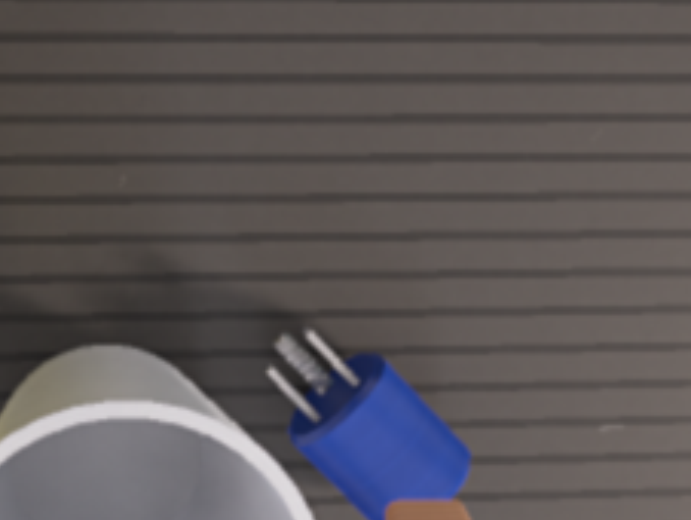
Measured from the camera, the charger at x=371, y=432 is 0.344 m away.
Measured from the camera, pixel x=32, y=255 is 0.350 m away.
Measured from the camera, pixel x=126, y=133 is 0.350 m away.
